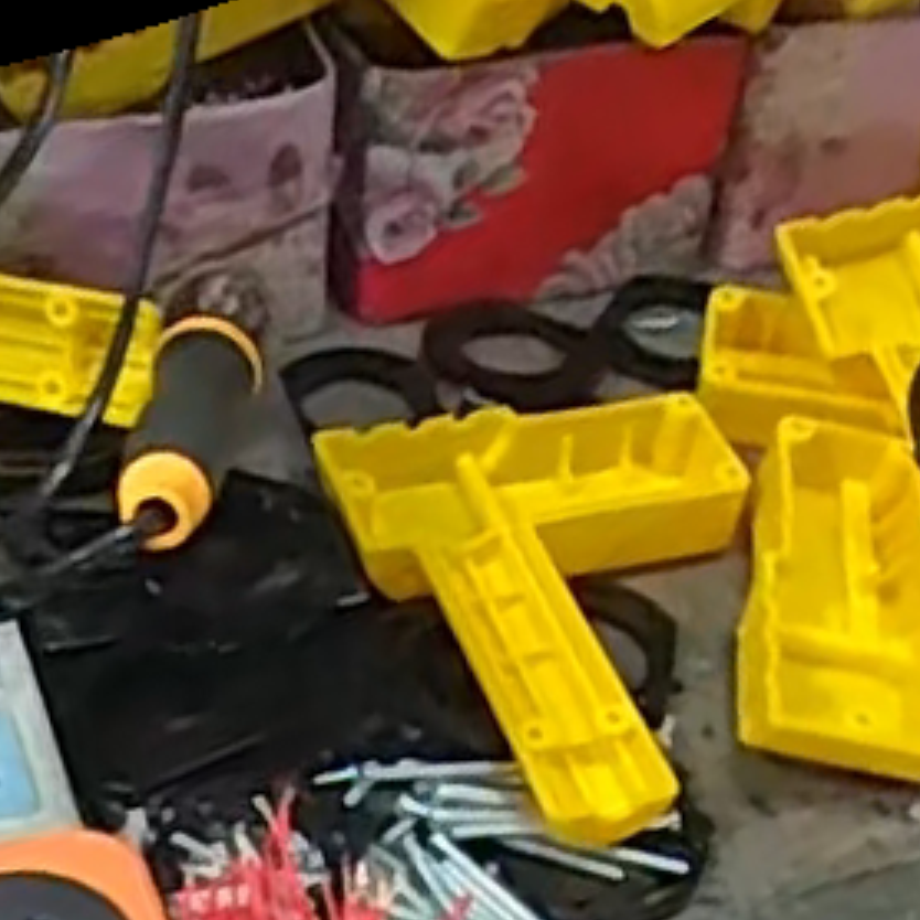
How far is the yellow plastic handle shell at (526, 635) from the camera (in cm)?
49.7
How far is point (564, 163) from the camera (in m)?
0.59
